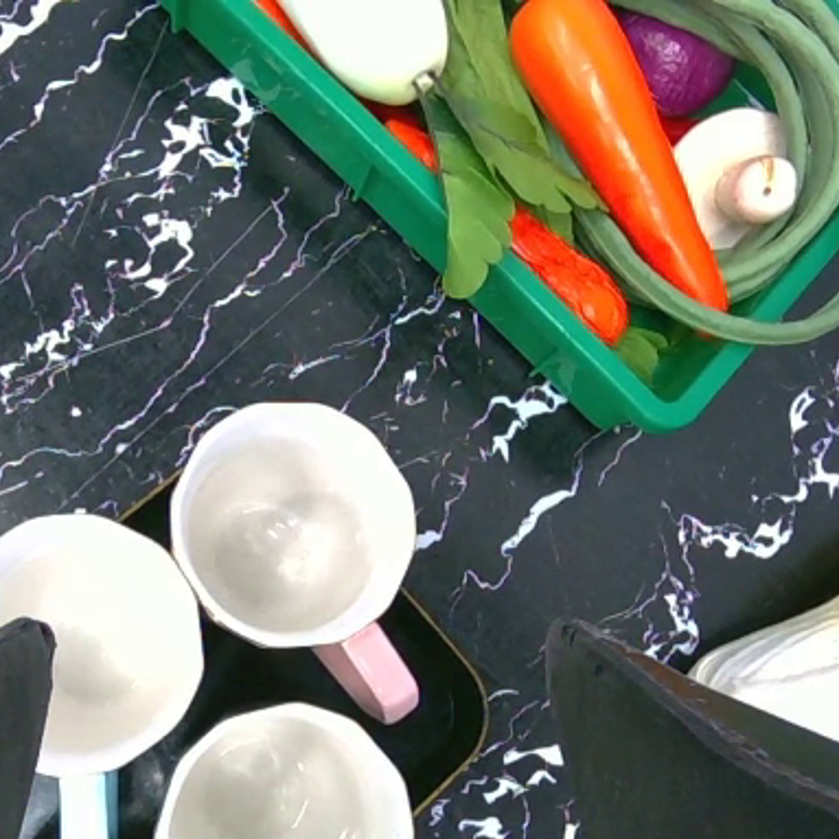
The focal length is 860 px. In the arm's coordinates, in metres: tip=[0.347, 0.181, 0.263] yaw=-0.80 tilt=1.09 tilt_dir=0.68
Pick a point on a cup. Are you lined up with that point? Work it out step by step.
Cup: pixel (290, 502)
Where the gripper would land if it went straight down: (221, 692)
Offset right in the picture ≈ 0.021 m
Offset up in the picture ≈ 0.067 m
Picture right, in the arm's axes = (cos(yaw), sin(yaw)) = (cos(-0.80), sin(-0.80)) = (0.697, -0.717)
Picture up, in the arm's axes = (-sin(yaw), cos(yaw)) = (0.717, 0.697)
Move = offset right × picture right + offset up × picture up = 0.021 × (0.697, -0.717) + 0.067 × (0.717, 0.697) = (0.063, 0.032) m
Target = tip + move = (0.347, 0.181) + (0.063, 0.032) = (0.410, 0.213) m
Length of the move = √(0.063² + 0.032²) = 0.071 m
Lined up (within 0.02 m)? 0.071 ≥ 0.02, so no
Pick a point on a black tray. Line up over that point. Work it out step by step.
Black tray: pixel (437, 739)
Where the gripper would land if it went straight down: (221, 692)
Offset right in the picture ≈ 0.099 m
Offset up in the picture ≈ -0.023 m
Picture right, in the arm's axes = (cos(yaw), sin(yaw)) = (cos(-0.80), sin(-0.80)) = (0.697, -0.717)
Picture up, in the arm's axes = (-sin(yaw), cos(yaw)) = (0.717, 0.697)
Move = offset right × picture right + offset up × picture up = 0.099 × (0.697, -0.717) + (-0.023) × (0.717, 0.697) = (0.053, -0.087) m
Target = tip + move = (0.347, 0.181) + (0.053, -0.087) = (0.400, 0.094) m
Length of the move = √(0.053² + (-0.087)²) = 0.102 m
Lined up before moving (within 0.02 m)? 0.102 ≥ 0.02, so no
